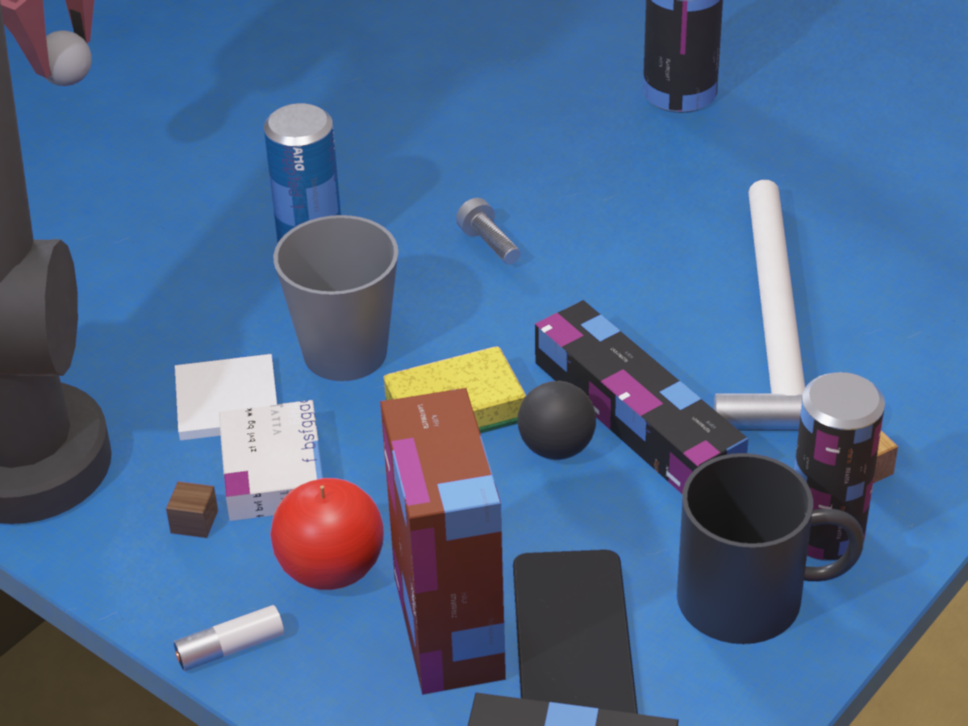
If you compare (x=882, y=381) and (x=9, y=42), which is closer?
(x=882, y=381)

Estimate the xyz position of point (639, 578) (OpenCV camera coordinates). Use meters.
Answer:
(0.106, 0.147, 1.373)

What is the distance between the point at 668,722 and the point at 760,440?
320 mm

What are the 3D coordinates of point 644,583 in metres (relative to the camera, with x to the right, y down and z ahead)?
(0.109, 0.150, 1.370)

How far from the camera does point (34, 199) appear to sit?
170.5 centimetres

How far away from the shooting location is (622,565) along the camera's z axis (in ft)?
4.535

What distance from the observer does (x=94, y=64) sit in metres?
1.853

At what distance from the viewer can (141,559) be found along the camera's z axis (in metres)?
1.398

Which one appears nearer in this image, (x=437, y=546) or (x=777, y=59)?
(x=437, y=546)

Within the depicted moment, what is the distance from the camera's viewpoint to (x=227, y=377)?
1.520 metres

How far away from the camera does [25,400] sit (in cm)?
138.3

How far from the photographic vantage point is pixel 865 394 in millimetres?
1308

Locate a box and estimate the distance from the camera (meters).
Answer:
(445,539), 1.210 meters

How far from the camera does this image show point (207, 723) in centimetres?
131.4

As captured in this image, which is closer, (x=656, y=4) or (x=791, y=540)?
(x=791, y=540)

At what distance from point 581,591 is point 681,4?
1.893 feet

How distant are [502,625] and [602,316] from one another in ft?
1.053

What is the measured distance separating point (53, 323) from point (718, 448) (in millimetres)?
462
